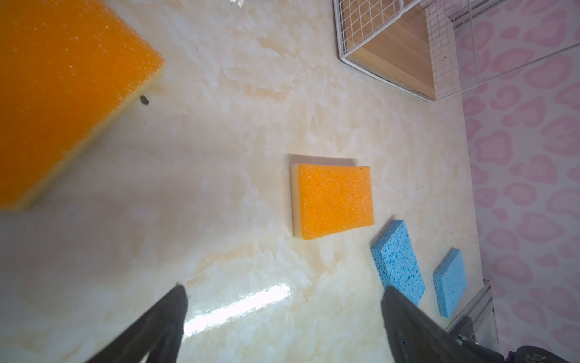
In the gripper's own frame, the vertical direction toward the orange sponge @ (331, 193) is down.
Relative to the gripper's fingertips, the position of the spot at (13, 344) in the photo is lower.
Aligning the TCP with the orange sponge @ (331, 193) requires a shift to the right.
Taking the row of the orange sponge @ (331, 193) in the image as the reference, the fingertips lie below it.
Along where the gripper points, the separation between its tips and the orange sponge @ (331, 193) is 128 mm.
